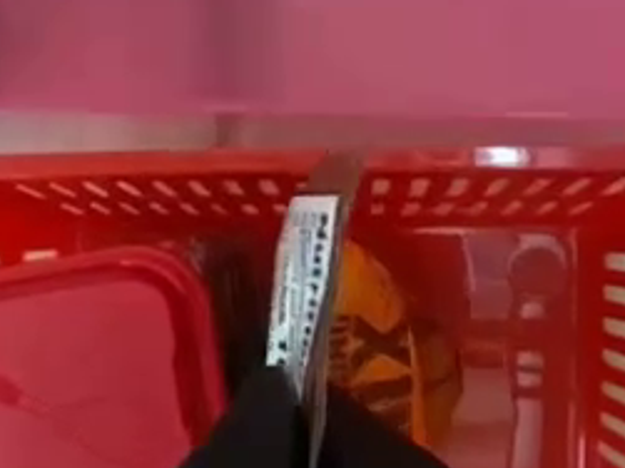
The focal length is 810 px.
> Work out whether the point at (581, 436) or the point at (120, 407) is the more distant one.
Of the point at (581, 436) and the point at (120, 407), the more remote from the camera is the point at (581, 436).
> Would you say the point at (237, 411) or the point at (496, 36) is farther from the camera?
Comparing the point at (237, 411) with the point at (496, 36), the object at greater depth is the point at (496, 36).
> Give me the range from the camera to the point at (357, 120).
The point at (357, 120) has a depth from the camera of 7.7 inches.
> What's the depth of the point at (616, 456) in this frame?
The distance from the camera to the point at (616, 456) is 7.1 inches.
> Camera distance of the point at (524, 65)?
Along the camera's viewing axis, the point at (524, 65) is 7.6 inches out.
> Calculate the distance from the point at (581, 436) to the point at (496, 36).
The distance separating the point at (581, 436) and the point at (496, 36) is roughly 3.7 inches.
